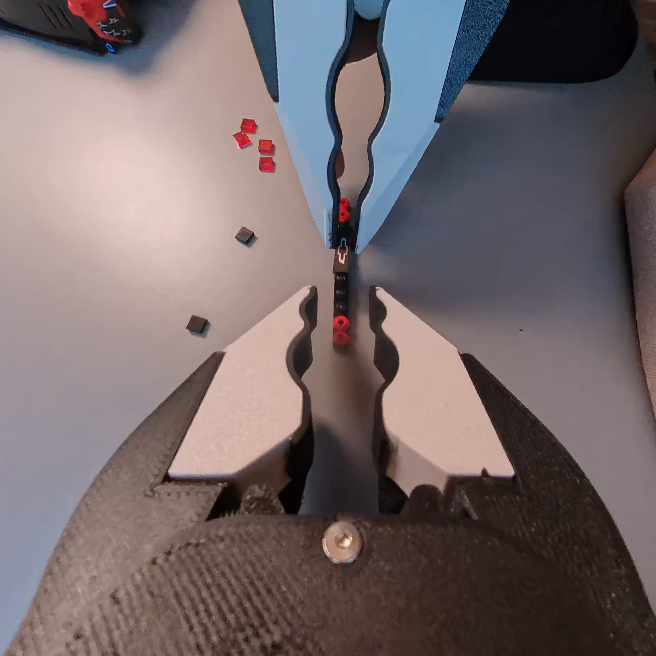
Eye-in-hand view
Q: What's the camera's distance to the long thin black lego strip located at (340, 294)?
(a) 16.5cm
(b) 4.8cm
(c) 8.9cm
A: a
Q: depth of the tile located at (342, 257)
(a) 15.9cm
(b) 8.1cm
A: a
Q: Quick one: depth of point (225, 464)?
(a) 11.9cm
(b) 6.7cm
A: b
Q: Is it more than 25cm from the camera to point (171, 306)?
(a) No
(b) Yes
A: a
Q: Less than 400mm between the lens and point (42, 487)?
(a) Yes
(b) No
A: a
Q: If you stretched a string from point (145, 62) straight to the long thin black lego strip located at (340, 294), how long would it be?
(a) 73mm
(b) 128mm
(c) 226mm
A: c
